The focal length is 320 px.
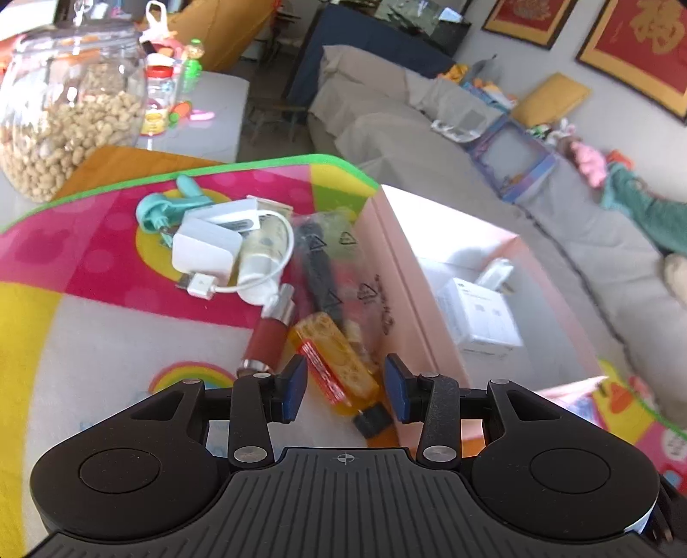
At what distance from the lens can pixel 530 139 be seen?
103.8cm

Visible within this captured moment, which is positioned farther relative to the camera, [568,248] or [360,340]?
[568,248]

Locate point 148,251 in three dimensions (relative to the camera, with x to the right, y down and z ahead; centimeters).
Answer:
(-14.2, -2.3, 20.2)

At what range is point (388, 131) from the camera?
1031 mm

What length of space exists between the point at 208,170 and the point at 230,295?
0.527ft

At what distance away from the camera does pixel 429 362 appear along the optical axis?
0.561 feet

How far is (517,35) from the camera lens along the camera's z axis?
4.258ft

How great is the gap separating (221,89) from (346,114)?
0.54m

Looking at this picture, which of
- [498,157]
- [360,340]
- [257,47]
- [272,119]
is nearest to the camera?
[360,340]

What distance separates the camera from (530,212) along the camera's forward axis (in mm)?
1048

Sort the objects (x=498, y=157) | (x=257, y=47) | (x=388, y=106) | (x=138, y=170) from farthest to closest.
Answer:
(x=257, y=47), (x=388, y=106), (x=498, y=157), (x=138, y=170)

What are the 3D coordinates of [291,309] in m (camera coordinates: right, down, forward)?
(-0.033, 0.017, 0.203)

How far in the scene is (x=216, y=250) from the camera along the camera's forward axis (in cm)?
19.3

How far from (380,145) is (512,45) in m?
1.43

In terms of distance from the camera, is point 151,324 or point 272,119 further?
point 272,119

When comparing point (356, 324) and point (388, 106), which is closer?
point (356, 324)

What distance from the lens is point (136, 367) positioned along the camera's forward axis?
0.480 feet

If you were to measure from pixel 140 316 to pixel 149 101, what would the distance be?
580 mm

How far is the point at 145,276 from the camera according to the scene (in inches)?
7.39

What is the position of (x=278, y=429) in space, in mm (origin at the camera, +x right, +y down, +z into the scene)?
(-36, 81, 162)

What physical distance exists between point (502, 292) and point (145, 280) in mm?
350

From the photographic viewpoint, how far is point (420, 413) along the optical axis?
0.10m

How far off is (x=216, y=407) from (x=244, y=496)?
0.04 m
